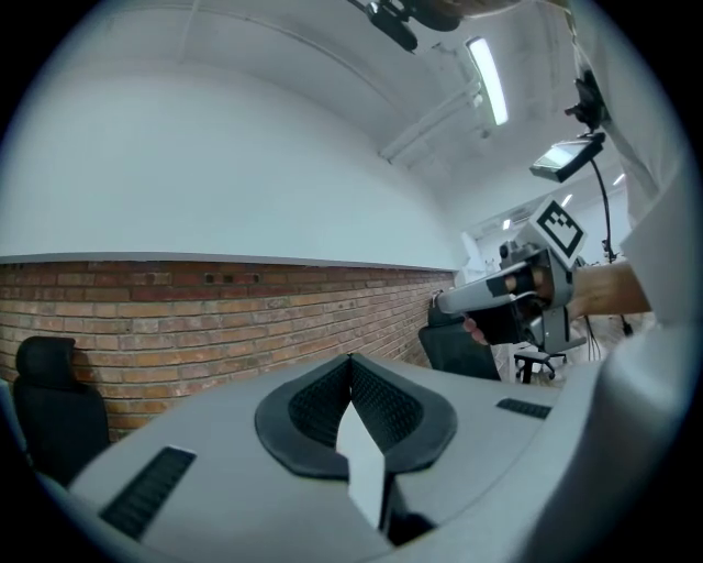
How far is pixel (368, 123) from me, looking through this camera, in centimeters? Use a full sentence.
The z-distance from the camera to pixel (368, 123) is 145.9 cm.
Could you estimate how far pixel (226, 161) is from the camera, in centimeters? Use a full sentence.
Measured from the camera, pixel (226, 161) is 51.5 cm away.
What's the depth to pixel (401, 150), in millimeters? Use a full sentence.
The distance between the lens and pixel (401, 150) is 1586 mm.
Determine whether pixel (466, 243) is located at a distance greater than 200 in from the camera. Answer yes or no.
No.
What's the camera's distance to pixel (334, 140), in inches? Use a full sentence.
The camera sees pixel (334, 140) at a depth of 43.0 in.
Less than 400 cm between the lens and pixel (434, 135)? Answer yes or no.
Yes.
